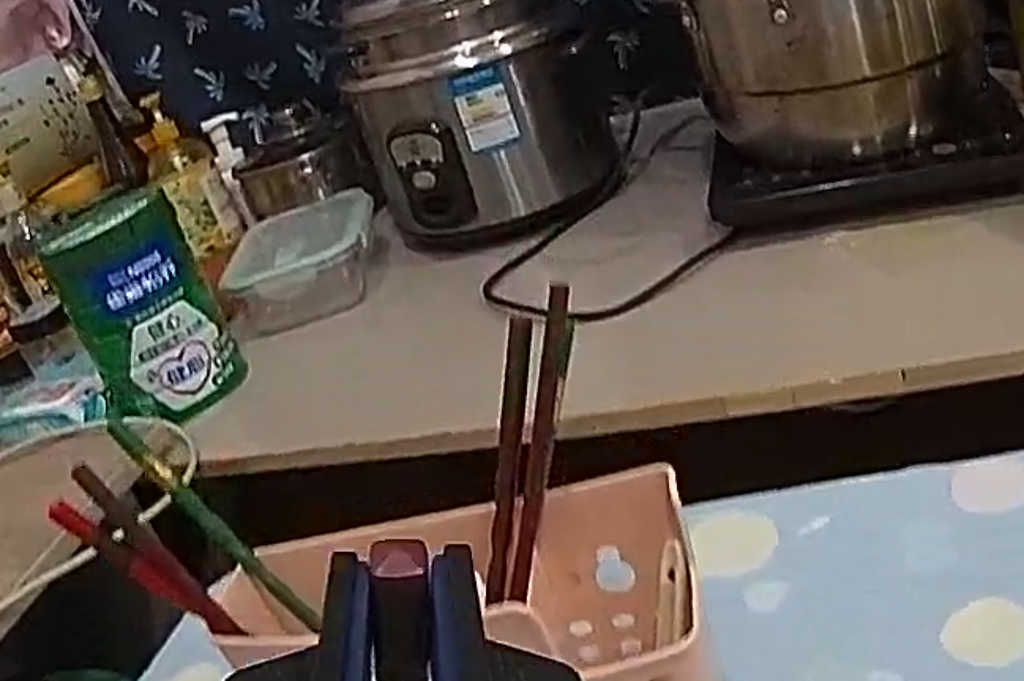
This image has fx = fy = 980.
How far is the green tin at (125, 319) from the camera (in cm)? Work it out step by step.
Real size: about 11.6 cm
Edge pixels: (82, 340), (203, 282)
Size in the image = sqrt((203 - 82)^2 + (340 - 282)^2) = 134 px
Distance from the camera = focal length * real size / size in the image = 980 * 11.6 / 134 = 84.8 cm
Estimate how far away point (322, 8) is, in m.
1.203
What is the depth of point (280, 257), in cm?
93.1
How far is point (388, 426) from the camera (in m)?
0.710
